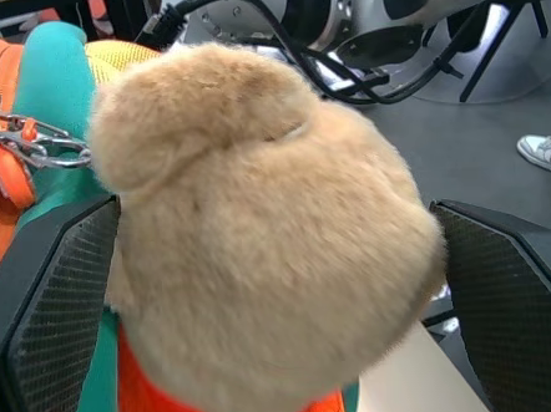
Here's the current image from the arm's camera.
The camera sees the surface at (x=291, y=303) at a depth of 9.0 cm.
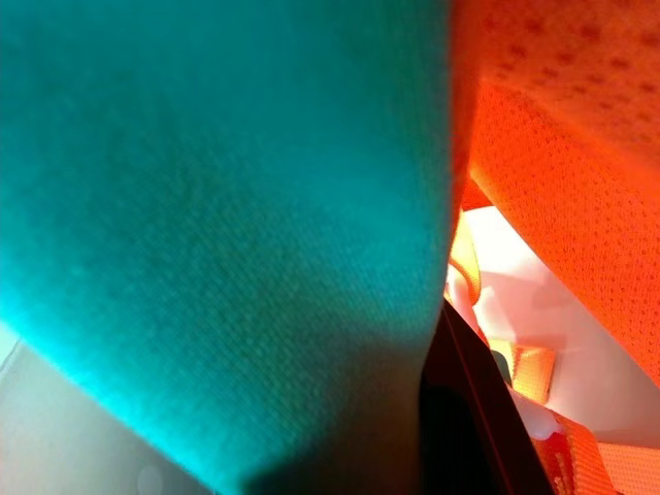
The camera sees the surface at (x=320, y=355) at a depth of 5.6 cm.
